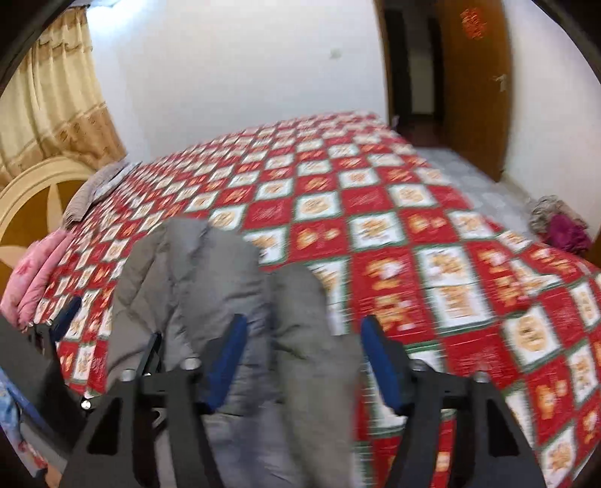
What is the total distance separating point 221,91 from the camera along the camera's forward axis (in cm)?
164.2

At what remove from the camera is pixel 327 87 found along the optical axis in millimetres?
1685

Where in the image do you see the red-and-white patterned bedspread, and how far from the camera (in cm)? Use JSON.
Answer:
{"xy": [376, 195], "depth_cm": 44.2}

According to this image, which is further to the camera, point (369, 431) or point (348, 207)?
point (348, 207)

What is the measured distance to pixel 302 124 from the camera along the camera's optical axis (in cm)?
102.0

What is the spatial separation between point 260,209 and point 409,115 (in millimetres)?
3921

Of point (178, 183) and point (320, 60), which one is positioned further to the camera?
point (320, 60)

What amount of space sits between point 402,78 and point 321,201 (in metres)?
3.77

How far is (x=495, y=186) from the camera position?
150.3cm

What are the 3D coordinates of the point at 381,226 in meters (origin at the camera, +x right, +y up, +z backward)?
(0.133, 0.055, -0.376)

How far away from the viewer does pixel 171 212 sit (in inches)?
22.06

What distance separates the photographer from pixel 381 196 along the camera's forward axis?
0.44 meters

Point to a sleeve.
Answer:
(312, 330)

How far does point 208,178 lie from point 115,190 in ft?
2.98

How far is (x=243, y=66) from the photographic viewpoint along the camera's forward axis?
1.49 metres

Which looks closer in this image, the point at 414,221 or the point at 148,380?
the point at 148,380

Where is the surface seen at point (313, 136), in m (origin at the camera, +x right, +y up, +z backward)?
(0.040, 0.467, -0.797)

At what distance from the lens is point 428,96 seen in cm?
283.7

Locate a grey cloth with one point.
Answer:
(219,294)

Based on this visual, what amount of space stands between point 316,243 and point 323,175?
0.25m
